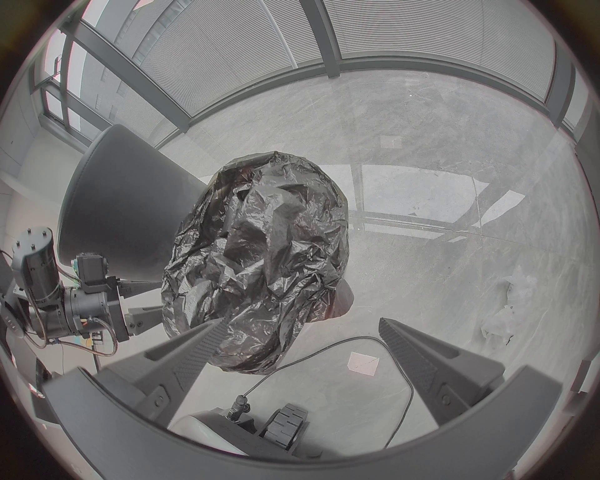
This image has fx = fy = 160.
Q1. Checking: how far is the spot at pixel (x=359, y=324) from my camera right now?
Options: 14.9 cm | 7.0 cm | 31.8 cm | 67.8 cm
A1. 31.8 cm

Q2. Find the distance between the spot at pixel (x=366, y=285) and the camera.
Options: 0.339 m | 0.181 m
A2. 0.339 m

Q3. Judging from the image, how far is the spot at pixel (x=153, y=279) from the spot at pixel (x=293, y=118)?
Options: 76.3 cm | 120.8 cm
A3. 76.3 cm

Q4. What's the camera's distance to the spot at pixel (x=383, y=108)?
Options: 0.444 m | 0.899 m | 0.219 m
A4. 0.444 m

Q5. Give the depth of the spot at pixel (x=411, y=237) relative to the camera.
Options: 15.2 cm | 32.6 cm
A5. 32.6 cm

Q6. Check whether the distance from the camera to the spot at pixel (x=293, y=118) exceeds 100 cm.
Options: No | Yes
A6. No

